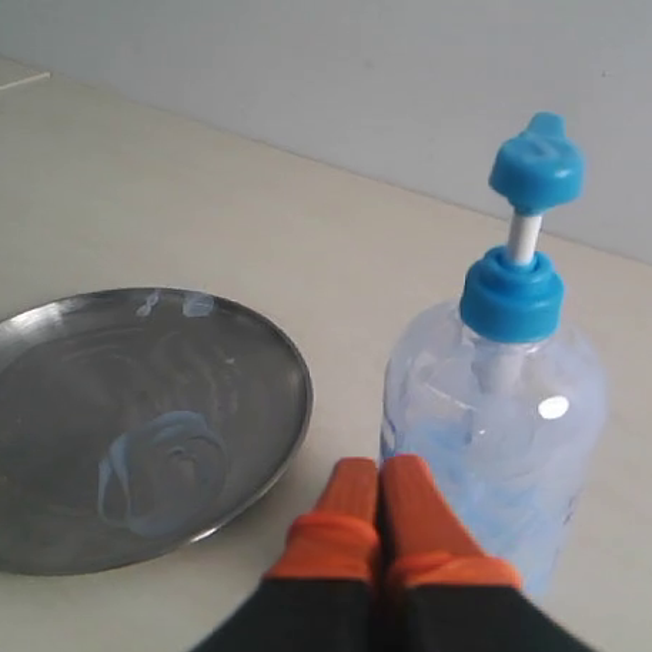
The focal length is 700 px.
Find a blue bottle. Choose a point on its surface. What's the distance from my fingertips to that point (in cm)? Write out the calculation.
Where the fingertips would meet: pixel (379, 512), depth ≈ 12.0 cm
Blue bottle: pixel (494, 414), depth ≈ 25.4 cm
Ahead = object depth - fingertip depth = 25.4 - 12.0 = 13.4 cm
Right of the fingertips ≈ 4.3 cm
Down from the fingertips ≈ 0.2 cm
Straight-line distance = sqrt(ahead^2 + right^2 + down^2) = sqrt(13.4^2 + 4.3^2 + 0.2^2) = 14.1 cm
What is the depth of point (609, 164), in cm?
65.0
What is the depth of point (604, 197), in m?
0.670
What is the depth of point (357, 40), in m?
0.728
